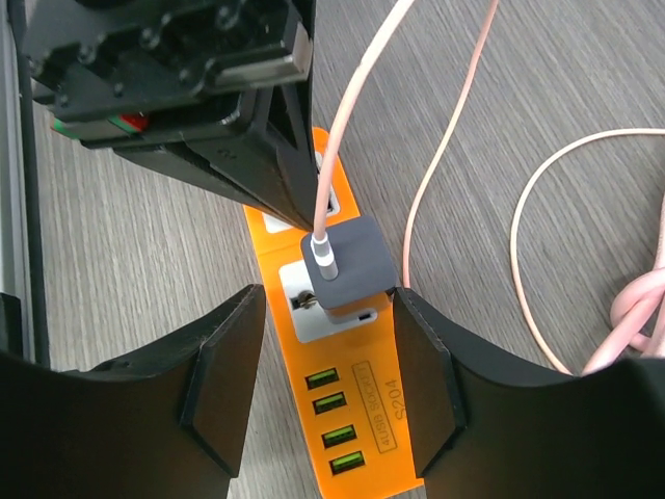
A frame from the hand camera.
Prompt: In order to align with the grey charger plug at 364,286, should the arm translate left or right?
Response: right

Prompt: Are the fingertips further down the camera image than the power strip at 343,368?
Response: nope

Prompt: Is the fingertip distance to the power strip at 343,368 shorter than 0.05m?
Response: yep

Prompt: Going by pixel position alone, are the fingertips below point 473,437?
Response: nope

